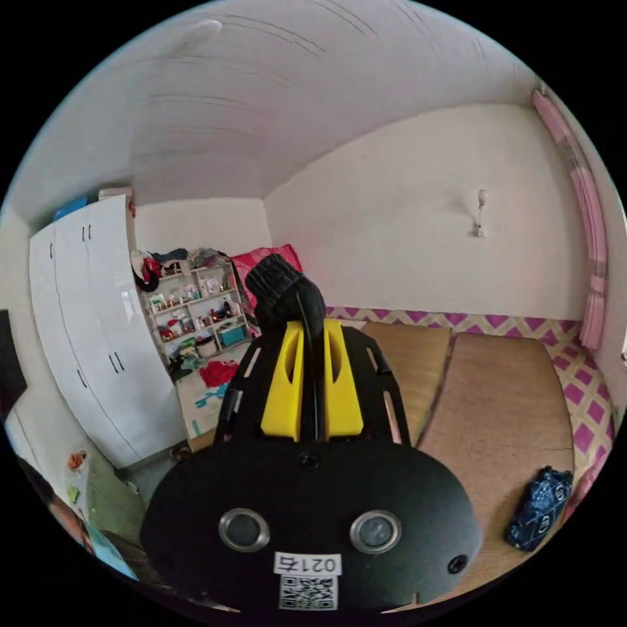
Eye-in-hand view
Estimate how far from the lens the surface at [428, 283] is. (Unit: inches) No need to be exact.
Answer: That's 66 inches.
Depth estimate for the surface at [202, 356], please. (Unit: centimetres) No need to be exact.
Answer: Approximately 224 centimetres.
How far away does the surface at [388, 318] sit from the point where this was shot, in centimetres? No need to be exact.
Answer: 215 centimetres from the camera.
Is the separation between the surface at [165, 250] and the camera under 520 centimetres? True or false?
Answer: true
